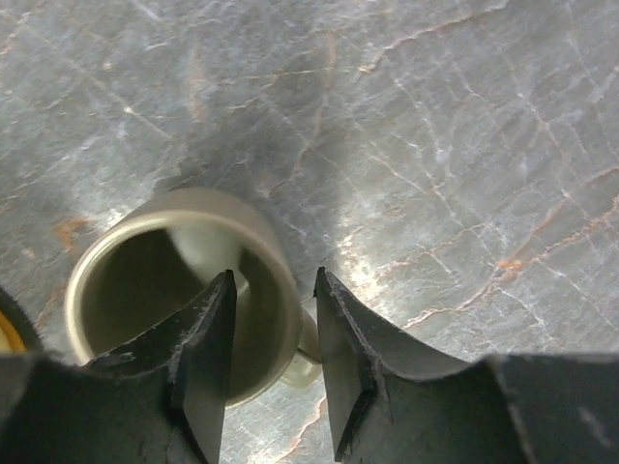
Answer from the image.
(1) Please tell me the depth of the spot at pixel <44, 19> as seen from the camera. (in centimeters)
Solution: 14.1 cm
(2) Depth to the spot at pixel <446, 92>, please. (in centimeters)
Solution: 15.9 cm
(3) quick check: the spot at pixel <341, 20> or the spot at pixel <421, 295> closer to cam?
Solution: The spot at pixel <341, 20>
(4) Less than 22 cm from the camera: is that where the spot at pixel <45, 237> is? True or false?
Solution: True
(5) camera to the spot at pixel <337, 21> distance pls
(in centimeters)
Solution: 14.9 cm
(6) Report the point-to-point distance between the spot at pixel <45, 237> and the spot at pixel <44, 19>. (in centimeters)
Solution: 8.1 cm
(7) Between the spot at pixel <337, 21> and the spot at pixel <421, 295>, what's the distance (centimeters)?
Solution: 11.2 cm
